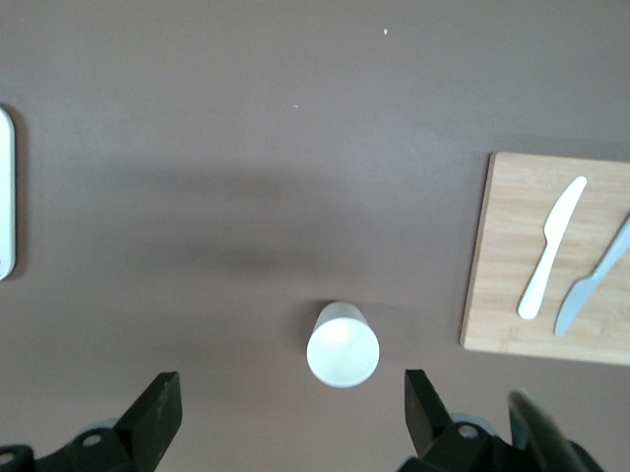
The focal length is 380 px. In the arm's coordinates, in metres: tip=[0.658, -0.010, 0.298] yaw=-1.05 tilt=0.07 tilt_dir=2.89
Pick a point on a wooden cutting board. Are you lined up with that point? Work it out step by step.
Wooden cutting board: pixel (526, 184)
Where the gripper would land: (317, 245)
Offset right in the picture: about 0.238 m
Offset up in the picture: about 0.071 m
Picture right, in the arm's axes = (cos(yaw), sin(yaw)) = (cos(-1.05), sin(-1.05)) = (0.498, -0.867)
Picture up, in the arm's axes = (-sin(yaw), cos(yaw)) = (0.867, 0.498)
Move = offset right * picture right + offset up * picture up = 0.238 * (0.498, -0.867) + 0.071 * (0.867, 0.498) = (0.180, -0.171) m
Goal = tip + move = (0.658, -0.010) + (0.180, -0.171) = (0.838, -0.181) m
Distance to move = sqrt(0.180^2 + (-0.171)^2) = 0.248 m
Lined up (within 0.02 m)? 0.248 >= 0.02, so no
